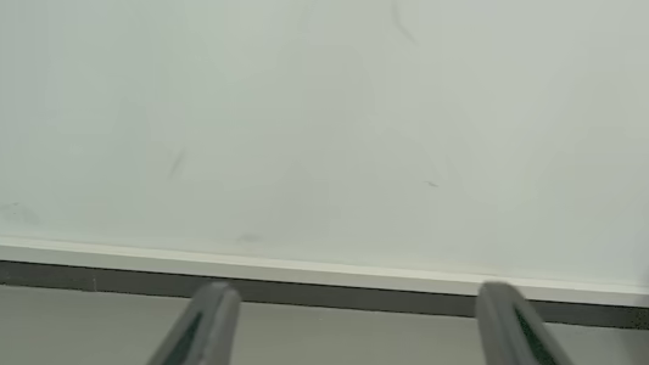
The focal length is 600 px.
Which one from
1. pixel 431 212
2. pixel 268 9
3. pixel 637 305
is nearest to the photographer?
pixel 268 9

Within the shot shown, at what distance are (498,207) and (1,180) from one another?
0.56 m

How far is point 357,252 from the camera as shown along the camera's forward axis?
28.48 inches

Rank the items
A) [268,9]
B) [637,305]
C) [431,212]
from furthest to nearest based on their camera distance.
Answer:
[637,305]
[431,212]
[268,9]

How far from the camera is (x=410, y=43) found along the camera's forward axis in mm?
587

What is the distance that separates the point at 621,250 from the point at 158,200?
56.7 cm

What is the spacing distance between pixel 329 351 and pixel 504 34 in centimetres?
40.3

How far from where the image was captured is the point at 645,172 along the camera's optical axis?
0.67 m

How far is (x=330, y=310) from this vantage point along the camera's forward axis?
75.9cm

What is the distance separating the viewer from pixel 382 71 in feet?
1.98

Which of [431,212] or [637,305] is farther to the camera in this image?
[637,305]

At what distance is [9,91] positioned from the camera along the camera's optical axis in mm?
603

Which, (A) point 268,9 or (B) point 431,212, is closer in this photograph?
(A) point 268,9

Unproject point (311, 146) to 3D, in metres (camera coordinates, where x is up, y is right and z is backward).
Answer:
(0.037, -0.014, -0.645)

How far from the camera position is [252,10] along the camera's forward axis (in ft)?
1.86

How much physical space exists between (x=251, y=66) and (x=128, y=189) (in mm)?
201

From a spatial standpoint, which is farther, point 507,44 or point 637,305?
point 637,305

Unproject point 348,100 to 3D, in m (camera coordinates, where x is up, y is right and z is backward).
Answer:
(0.082, 0.025, -0.617)

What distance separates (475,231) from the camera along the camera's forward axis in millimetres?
711

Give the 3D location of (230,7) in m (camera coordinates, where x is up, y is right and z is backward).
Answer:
(0.158, -0.085, -0.566)

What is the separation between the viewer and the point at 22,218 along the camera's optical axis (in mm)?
684

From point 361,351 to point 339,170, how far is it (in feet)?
0.74

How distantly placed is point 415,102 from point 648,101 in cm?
24.6
